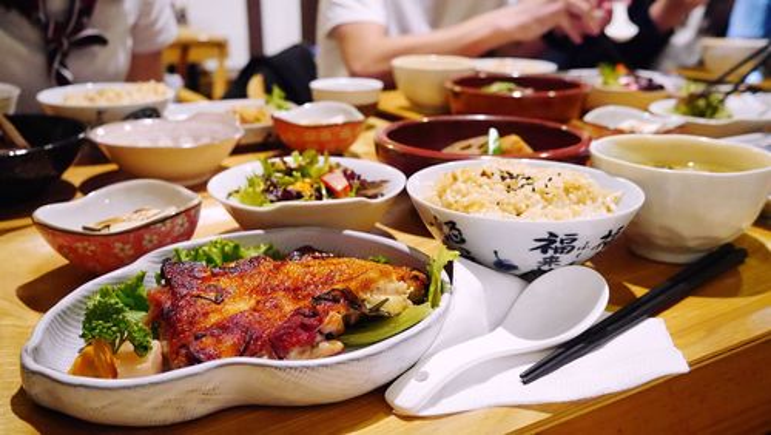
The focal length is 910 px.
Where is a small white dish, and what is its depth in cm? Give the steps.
Position in the image: (225, 370)
Edges: (22, 383), (444, 315)
Size in the image = sqrt((444 - 22)**2 + (383 - 315)**2) = 427 px
Actual size ~ 18.2 cm
Depth = focal length * actual size / size in the image = 910 * 18.2 / 427 = 38.8 cm
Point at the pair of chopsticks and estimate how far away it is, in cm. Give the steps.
Position in the image: (639, 309)
Edges: (521, 381), (744, 249)
Size in the image = sqrt((744 - 521)**2 + (381 - 249)**2) = 259 px
Actual size ~ 13.8 cm
Depth = focal length * actual size / size in the image = 910 * 13.8 / 259 = 48.5 cm
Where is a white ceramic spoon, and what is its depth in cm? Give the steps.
Position in the image: (515, 333)
Edges: (389, 401), (605, 281)
Size in the image = sqrt((605 - 389)**2 + (401 - 281)**2) = 247 px
Actual size ~ 12.5 cm
Depth = focal length * actual size / size in the image = 910 * 12.5 / 247 = 46.1 cm
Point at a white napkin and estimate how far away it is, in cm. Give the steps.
Position in the image: (503, 372)
Edges: (432, 347), (685, 366)
Size in the image = sqrt((685 - 432)**2 + (366 - 347)**2) = 254 px
Actual size ~ 12.2 cm
Depth = focal length * actual size / size in the image = 910 * 12.2 / 254 = 43.7 cm
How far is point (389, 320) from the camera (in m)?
0.418
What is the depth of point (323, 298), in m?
0.416
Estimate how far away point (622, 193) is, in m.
0.520
